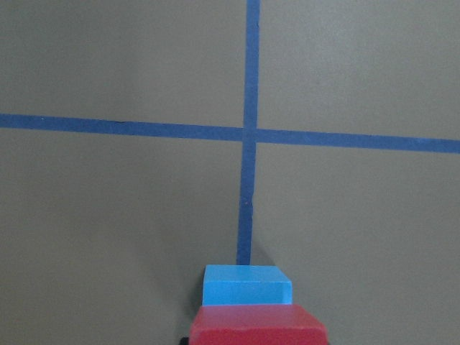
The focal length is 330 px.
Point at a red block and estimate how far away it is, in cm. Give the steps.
Pixel: (274, 323)
Opposite edges: (192, 324), (323, 324)
Apparent size = 323 - 192 = 131 px
Real size ≈ 5.4 cm
Distance from the camera = focal length · real size / apparent size = 330 · 5.4 / 131 = 13.6 cm
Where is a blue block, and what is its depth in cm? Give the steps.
Pixel: (231, 284)
Opposite edges: (203, 284), (291, 284)
Apparent size = 291 - 203 = 88 px
Real size ≈ 4.7 cm
Distance from the camera = focal length · real size / apparent size = 330 · 4.7 / 88 = 17.6 cm
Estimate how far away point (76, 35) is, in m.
0.241
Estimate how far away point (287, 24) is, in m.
0.246
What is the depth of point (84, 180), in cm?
23.2
